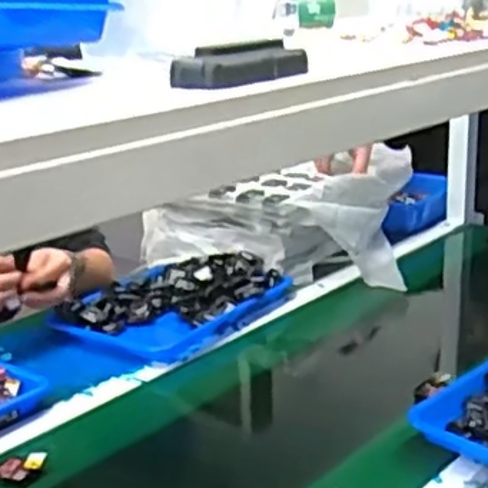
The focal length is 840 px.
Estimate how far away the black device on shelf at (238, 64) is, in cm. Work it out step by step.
Edges: (169, 73), (307, 57)
Physical size ≈ 9.7 cm
Size in the image = √((307 - 169)² + (73 - 57)²) = 139 px
Distance = focal length × physical size / size in the image = 840 × 9.7 / 139 = 58.6 cm
